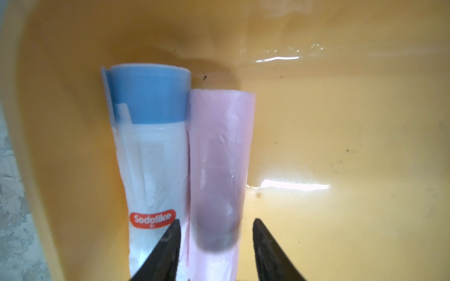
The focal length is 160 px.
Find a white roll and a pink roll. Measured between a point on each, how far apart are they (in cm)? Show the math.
White roll: at (151, 158), depth ≈ 9.0 cm
Pink roll: at (219, 146), depth ≈ 8.8 cm
Offset in the image plane ≈ 3.9 cm
Depth offset = 9.0 − 8.8 = 0.2 cm
Distance = √(offset in the image plane² + depth offset²) = √(3.9² + 0.2²) = 3.9 cm
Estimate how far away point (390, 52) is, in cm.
10.1
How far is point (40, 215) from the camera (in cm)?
7.0
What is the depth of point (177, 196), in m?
0.100
